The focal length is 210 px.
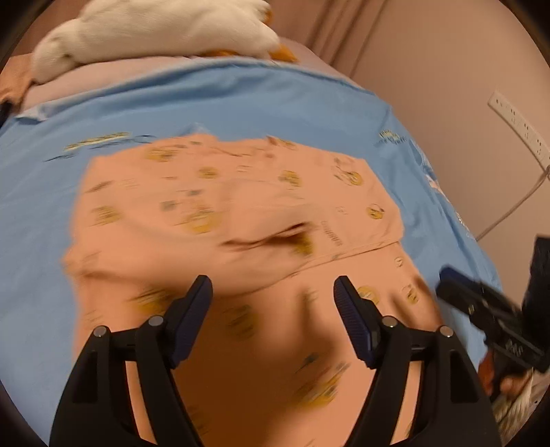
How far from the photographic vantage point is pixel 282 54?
1.503 feet

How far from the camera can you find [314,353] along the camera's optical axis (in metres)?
0.14

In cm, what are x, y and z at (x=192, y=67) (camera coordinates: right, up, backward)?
(-13.9, 26.3, -26.1)

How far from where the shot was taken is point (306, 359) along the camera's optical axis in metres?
0.13

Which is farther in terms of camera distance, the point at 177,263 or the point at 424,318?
the point at 424,318

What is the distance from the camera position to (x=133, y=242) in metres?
0.15

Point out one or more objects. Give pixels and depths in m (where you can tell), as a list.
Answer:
- light blue sheet (51, 213)
- small peach-pink garment (240, 220): 0.186 m
- white plush toy (154, 27)

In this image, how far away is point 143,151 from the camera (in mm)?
208

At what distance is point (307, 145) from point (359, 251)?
0.19 meters

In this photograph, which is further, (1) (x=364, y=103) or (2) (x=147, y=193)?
(1) (x=364, y=103)

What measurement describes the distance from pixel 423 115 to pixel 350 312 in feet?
3.56

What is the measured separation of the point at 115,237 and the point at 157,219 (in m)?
0.04

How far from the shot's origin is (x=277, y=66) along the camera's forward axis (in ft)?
1.09

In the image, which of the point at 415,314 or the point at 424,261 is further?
the point at 424,261

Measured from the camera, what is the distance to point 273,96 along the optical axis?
1.062 ft

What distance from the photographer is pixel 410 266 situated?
218 mm

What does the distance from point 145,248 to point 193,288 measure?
86 mm

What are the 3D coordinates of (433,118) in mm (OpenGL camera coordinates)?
(733, 490, -677)
